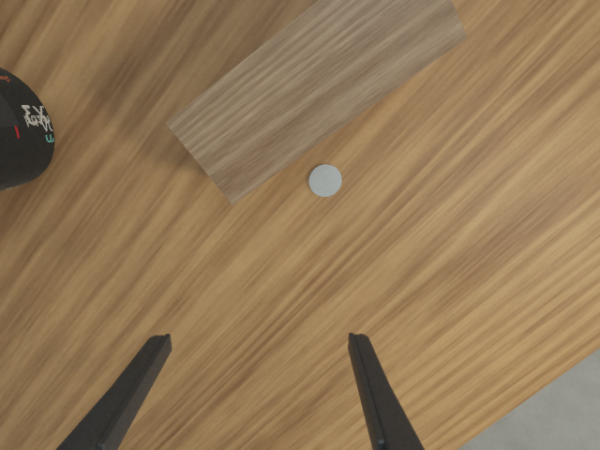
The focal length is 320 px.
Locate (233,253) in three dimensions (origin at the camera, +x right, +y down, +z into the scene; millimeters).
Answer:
(-49, 21, 238)

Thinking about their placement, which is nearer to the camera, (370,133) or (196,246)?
(370,133)

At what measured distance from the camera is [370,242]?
24.0 cm

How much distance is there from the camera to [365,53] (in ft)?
0.487

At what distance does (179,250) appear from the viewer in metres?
0.235

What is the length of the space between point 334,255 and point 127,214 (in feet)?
0.495

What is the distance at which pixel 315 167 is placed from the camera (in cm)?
21.8

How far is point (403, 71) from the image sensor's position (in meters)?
0.152

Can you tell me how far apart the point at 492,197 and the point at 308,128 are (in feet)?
0.516

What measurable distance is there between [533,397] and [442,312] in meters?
0.328

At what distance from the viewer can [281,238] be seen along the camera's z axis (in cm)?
23.6

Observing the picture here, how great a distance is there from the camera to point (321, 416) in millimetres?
299

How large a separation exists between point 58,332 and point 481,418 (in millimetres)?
387

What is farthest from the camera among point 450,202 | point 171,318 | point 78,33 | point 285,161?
point 171,318

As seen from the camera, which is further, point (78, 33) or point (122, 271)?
point (122, 271)

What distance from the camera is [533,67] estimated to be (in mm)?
204

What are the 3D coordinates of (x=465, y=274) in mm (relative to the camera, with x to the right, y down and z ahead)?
(132, 39, 254)
